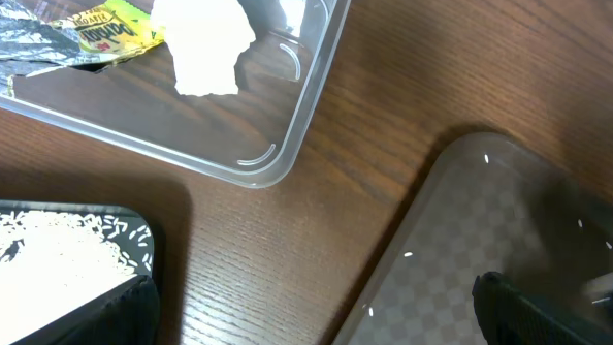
[request] Does the end effector need a leftward or rightward shift to align with the white napkin @ column 198, row 12? Reply in plain English.
[reply] Pretty sure it's left.
[request] From the wrist camera's point of view, how high or low is the white napkin @ column 198, row 12 relative to the gripper's aim? Reply in plain English.
[reply] Nudge it 70 mm up.
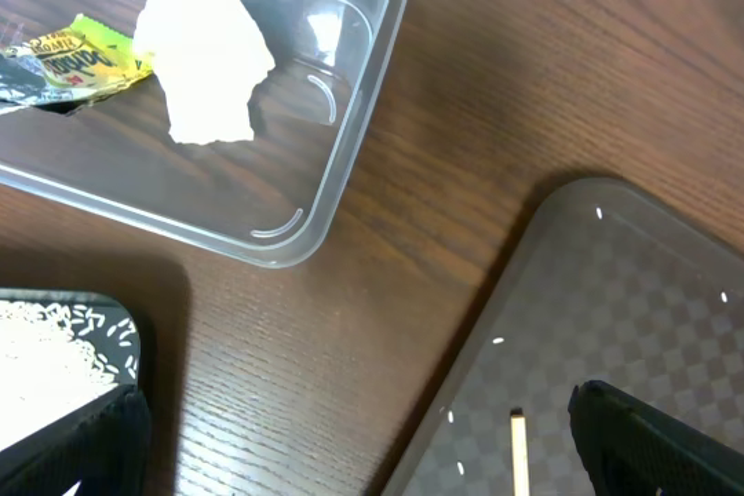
[request] Does the end effector need a leftward or rightward shift to align with the white napkin @ column 200, row 36? Reply in plain English.
[reply] Pretty sure it's left.
[request] From the wrist camera's point of view, how high or low is the white napkin @ column 200, row 36 relative to the gripper's aim? Reply in plain English.
[reply] Nudge it 70 mm up.
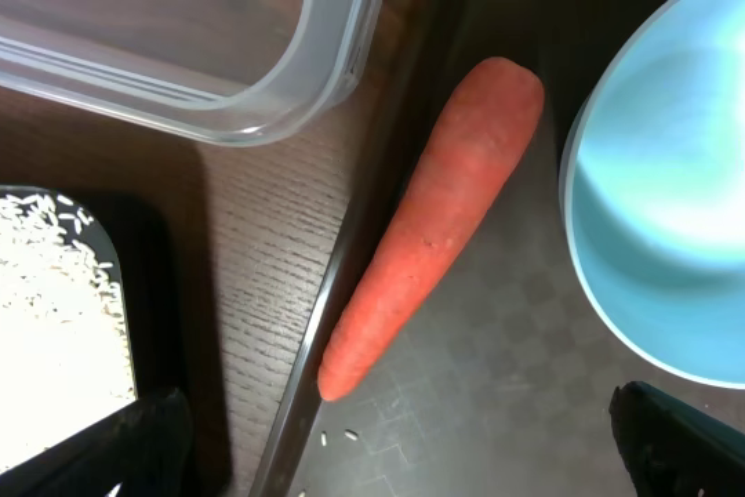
[request] Does the end effector need a leftward or rightward shift to align with the light-blue cup @ column 700, row 167? Reply in plain English.
[reply] Pretty sure it's right.
[request] From the wrist camera's point of view, how high or low is the light-blue cup @ column 700, row 167 relative to the gripper's aim? Reply in plain English.
[reply] Nudge it 28 mm up.
